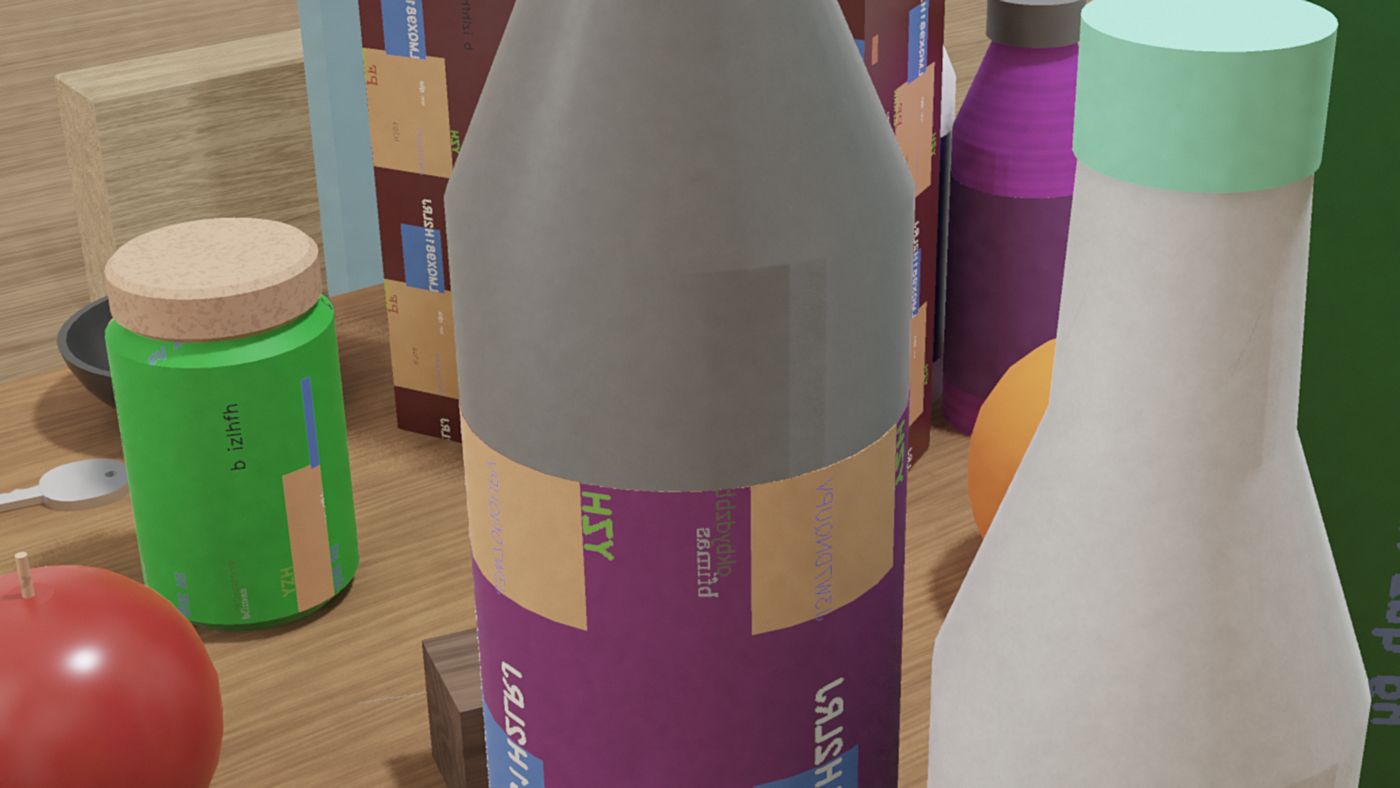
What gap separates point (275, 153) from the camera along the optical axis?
240.1cm

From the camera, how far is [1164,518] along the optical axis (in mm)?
250

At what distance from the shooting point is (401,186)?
621mm

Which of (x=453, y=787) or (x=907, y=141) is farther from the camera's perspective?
(x=907, y=141)

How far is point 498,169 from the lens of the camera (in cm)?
30.1

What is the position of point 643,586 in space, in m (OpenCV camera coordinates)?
(-0.009, 0.030, 0.313)

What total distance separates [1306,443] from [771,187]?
96mm

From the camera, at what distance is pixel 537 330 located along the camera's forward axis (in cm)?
30.0

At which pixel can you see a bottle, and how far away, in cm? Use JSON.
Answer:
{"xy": [1009, 199], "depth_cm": 61.0}

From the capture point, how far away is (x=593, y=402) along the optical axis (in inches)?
11.85

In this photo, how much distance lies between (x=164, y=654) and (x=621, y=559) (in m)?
0.167

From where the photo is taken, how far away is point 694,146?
289 mm

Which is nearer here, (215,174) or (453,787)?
(453,787)

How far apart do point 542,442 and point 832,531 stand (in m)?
0.048

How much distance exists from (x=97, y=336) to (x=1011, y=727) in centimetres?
49.5

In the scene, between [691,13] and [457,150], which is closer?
[691,13]

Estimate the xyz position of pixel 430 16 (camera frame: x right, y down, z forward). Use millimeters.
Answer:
(-80, -112, 591)

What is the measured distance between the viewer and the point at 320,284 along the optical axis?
53.5 centimetres

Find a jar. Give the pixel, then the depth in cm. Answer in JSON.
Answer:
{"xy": [232, 421], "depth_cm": 51.9}
